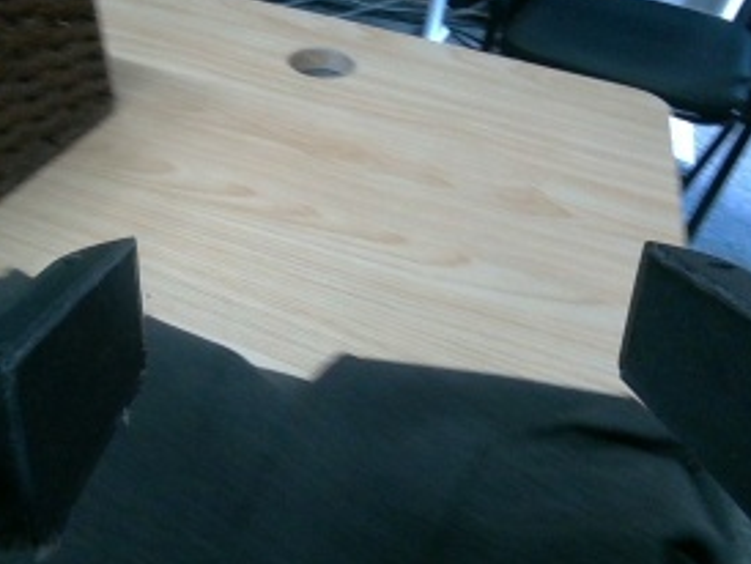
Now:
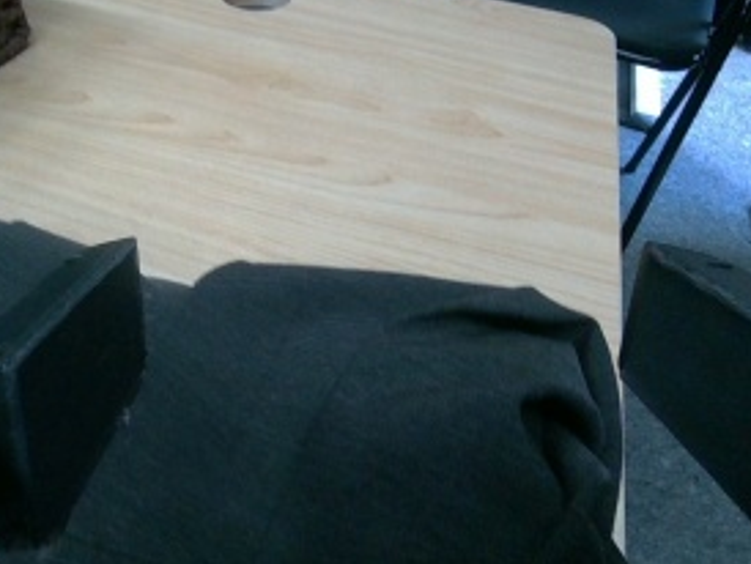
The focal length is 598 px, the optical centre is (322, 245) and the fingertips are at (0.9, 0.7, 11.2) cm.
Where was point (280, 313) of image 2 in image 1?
[395, 415]
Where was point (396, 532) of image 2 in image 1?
out of view
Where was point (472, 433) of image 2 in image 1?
out of view
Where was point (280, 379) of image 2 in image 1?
[403, 486]
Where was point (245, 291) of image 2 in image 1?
[357, 389]
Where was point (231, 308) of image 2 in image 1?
[345, 405]
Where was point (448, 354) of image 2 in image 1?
[569, 475]
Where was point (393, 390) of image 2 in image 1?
[522, 511]
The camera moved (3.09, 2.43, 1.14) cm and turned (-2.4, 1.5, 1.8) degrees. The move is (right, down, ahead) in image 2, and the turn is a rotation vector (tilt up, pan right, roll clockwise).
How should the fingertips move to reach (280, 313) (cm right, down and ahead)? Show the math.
In image 1: (395, 415)
Lens distortion: small
With the camera's turn undone = (395, 415) rotated by (2.4, -1.5, -1.8) degrees = (383, 386)
Shift in x = 383 - 280 = 103 px
Pixels from centre = 383 - 322 = 61 px
Depth = (focal length * move right - pixels from centre * move ahead) / shift = (598 * 3.09 - 61 * 1.14) / 103 = (1847.82 - 69.54) / 103 = 1778.28 / 103 = 17.3 cm
Right of the camera = (x - centre x) * depth / focal length = (280 - 322) * 17.3 / 598 = -1.2 cm
Down from the camera = (y - centre y) * depth / focal length = (313 - 245) * 17.3 / 598 = 2.0 cm
Offset = (right, down, depth) - fingertips = (-1.2, 2.0, 17.3) - (0.9, 0.7, 11.2) = (-2.1, 1.3, 6.1) cm
Between the fingers? no
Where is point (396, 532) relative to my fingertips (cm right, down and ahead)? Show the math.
In image 1: out of view, so can't triangulate
Depth by eye ≈ 12.3 cm
Right of the camera = (x - centre x) * depth / focal length = (396 - 322) * 12.3 / 598 = 1.5 cm
Down from the camera = (y - centre y) * depth / focal length = (532 - 245) * 12.3 / 598 = 5.9 cm
Offset = (right, down, depth) - fingertips = (1.5, 5.9, 12.3) - (0.9, 0.7, 11.2) = (0.6, 5.2, 1.1) cm
Between the fingers? no
